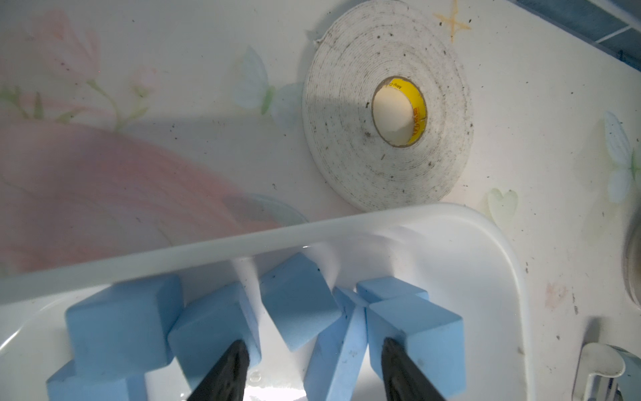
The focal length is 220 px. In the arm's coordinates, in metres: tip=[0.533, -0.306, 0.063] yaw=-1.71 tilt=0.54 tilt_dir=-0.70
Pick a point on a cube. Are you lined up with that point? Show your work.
Cube: at (299, 302)
Going straight down, the gripper lands at: (307, 330)
Gap right in the image: about -0.003 m
Gap up in the image: about 0.013 m
Image right, in the arm's axes = (cos(yaw), sin(yaw)) = (cos(-1.71), sin(-1.71)) = (-0.139, -0.990)
Image up, in the arm's axes = (-sin(yaw), cos(yaw)) = (0.990, -0.139)
Move = gap right * image right + gap up * image up = -0.003 * (-0.139, -0.990) + 0.013 * (0.990, -0.139) = (0.013, 0.001) m
Goal = tip + move = (0.533, -0.306) + (0.013, 0.001) = (0.546, -0.305) m
Length of the move = sqrt(0.013^2 + 0.001^2) = 0.013 m
Lined up (within 0.02 m)? 0.013 < 0.02, so yes
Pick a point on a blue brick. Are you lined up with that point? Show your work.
Blue brick: at (119, 324)
Going straight down, the gripper lands at: (307, 330)
Gap right in the image: about -0.074 m
Gap up in the image: about 0.011 m
Image right, in the arm's axes = (cos(yaw), sin(yaw)) = (cos(-1.71), sin(-1.71)) = (-0.139, -0.990)
Image up, in the arm's axes = (-sin(yaw), cos(yaw)) = (0.990, -0.139)
Move = gap right * image right + gap up * image up = -0.074 * (-0.139, -0.990) + 0.011 * (0.990, -0.139) = (0.021, 0.072) m
Goal = tip + move = (0.533, -0.306) + (0.021, 0.072) = (0.554, -0.234) m
Length of the move = sqrt(0.021^2 + 0.072^2) = 0.075 m
Lined up (within 0.02 m)? 0.075 >= 0.02, so no
